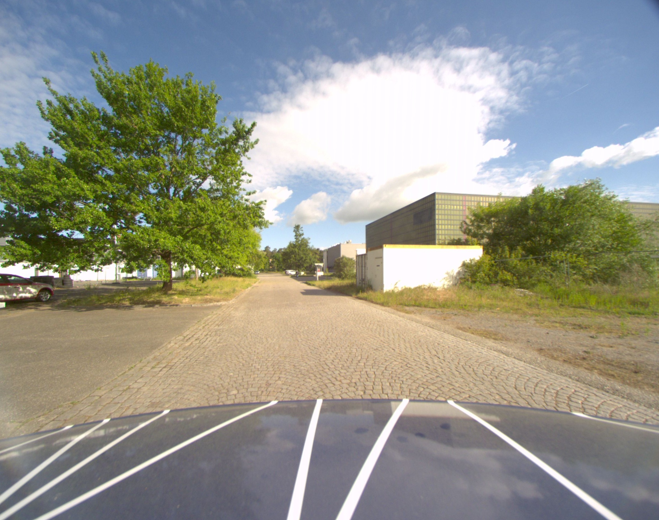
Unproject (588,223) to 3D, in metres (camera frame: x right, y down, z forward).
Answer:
(13.74, -1.89, 14.29)

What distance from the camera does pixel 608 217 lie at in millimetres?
14033

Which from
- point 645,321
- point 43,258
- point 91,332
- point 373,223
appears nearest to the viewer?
point 91,332

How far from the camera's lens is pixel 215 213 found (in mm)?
12070

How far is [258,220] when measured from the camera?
1342 cm

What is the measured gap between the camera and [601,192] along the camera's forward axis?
1781 centimetres

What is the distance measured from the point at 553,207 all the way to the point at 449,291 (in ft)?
30.8

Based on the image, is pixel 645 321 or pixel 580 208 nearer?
pixel 645 321

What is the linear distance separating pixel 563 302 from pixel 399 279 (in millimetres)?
6793

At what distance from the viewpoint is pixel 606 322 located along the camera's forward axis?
7.49m

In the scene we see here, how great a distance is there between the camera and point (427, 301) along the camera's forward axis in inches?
426

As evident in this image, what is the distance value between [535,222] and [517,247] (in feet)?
6.19

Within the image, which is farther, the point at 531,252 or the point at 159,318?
the point at 531,252

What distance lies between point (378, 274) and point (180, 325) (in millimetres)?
10090

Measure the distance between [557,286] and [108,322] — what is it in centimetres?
1910

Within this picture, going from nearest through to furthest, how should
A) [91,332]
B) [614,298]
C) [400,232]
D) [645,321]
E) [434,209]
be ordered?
1. [91,332]
2. [645,321]
3. [614,298]
4. [434,209]
5. [400,232]

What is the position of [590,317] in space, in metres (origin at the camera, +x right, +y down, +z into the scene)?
(8.15, 1.83, 8.25)

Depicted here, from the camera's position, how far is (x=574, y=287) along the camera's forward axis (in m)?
12.8

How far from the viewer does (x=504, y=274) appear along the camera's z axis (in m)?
13.3

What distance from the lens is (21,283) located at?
36.3 ft

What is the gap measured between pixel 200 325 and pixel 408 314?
6925 millimetres

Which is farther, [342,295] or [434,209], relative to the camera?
[434,209]

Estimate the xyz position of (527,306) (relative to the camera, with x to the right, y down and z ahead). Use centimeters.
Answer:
(774, 187, 1028)
